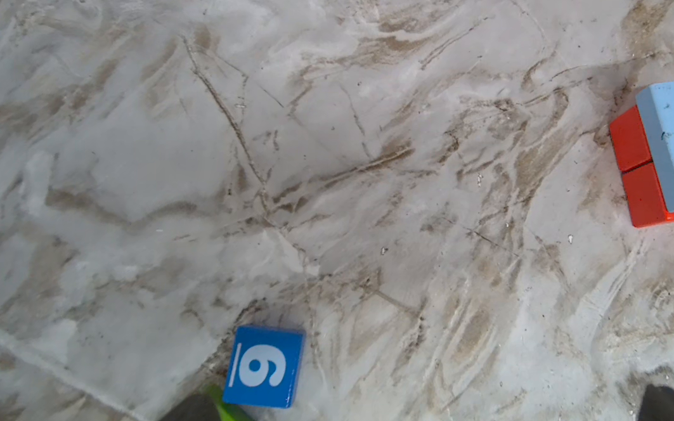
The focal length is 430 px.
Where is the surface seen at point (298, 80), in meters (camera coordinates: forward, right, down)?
(0.248, -0.019, -0.068)

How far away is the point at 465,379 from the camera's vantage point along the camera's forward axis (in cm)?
21.4

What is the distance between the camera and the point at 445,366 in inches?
8.52

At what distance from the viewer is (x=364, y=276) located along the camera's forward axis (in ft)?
0.747

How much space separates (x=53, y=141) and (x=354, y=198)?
0.154 metres

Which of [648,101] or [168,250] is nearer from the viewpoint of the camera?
[648,101]

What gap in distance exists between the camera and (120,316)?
0.778 feet

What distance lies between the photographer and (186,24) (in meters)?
0.259

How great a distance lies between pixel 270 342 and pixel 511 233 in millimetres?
131

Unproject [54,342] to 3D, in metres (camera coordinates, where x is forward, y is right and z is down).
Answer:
(0.238, -0.125, 0.055)

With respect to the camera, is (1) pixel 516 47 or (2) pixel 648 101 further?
(1) pixel 516 47

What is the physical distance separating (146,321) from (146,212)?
49mm

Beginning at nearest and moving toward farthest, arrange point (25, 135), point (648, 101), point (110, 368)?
point (648, 101), point (110, 368), point (25, 135)

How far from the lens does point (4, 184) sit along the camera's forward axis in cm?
25.3

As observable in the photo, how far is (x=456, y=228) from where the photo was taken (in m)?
0.226

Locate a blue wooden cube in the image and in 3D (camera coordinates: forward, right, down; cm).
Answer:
(263, 366), at (21.1, -3.0, 6.5)

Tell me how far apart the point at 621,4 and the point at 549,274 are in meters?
0.172

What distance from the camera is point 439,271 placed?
8.80 inches
